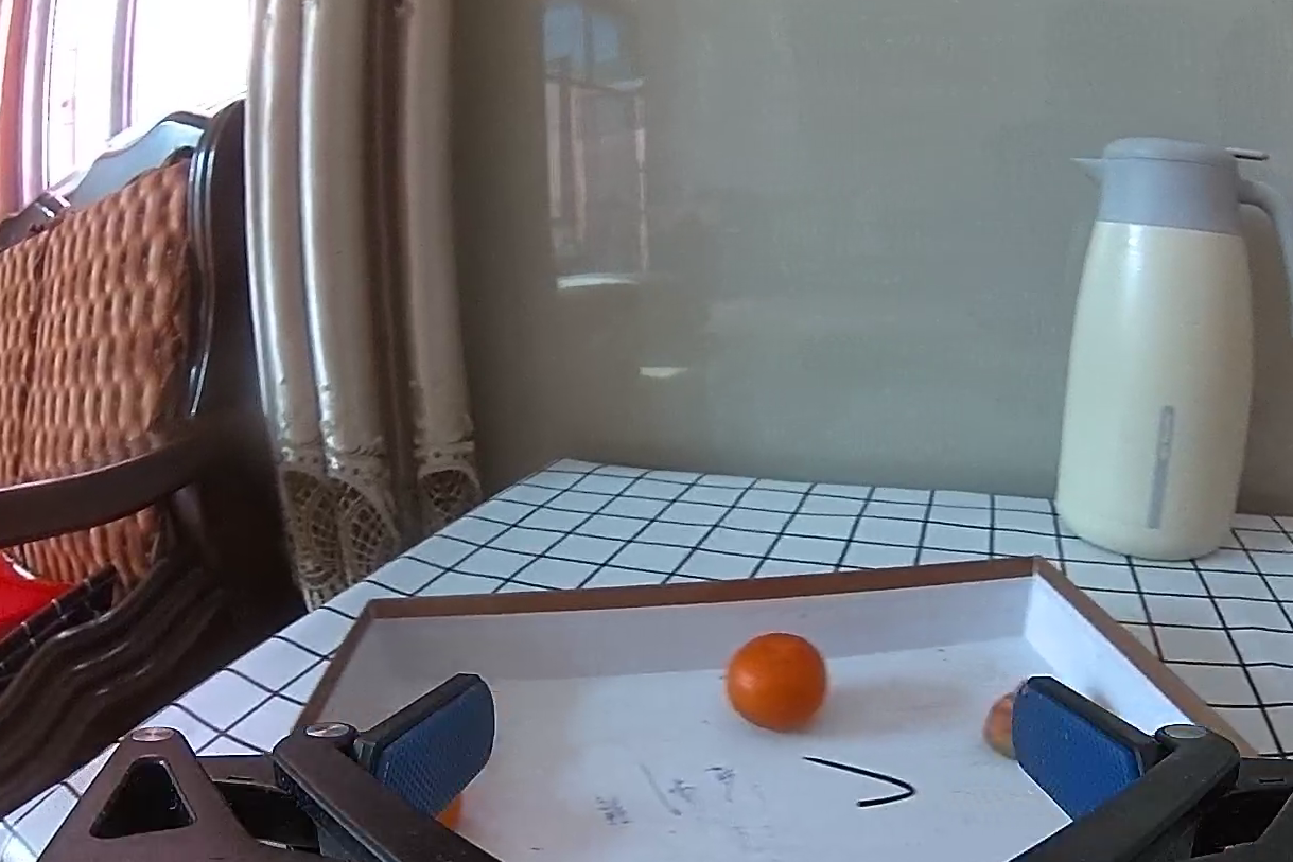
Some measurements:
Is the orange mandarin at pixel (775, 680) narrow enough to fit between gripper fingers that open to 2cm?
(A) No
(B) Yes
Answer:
A
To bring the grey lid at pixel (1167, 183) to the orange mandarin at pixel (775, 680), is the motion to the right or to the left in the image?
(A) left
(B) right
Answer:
A
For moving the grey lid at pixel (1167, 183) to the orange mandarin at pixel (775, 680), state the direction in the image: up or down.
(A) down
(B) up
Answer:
A
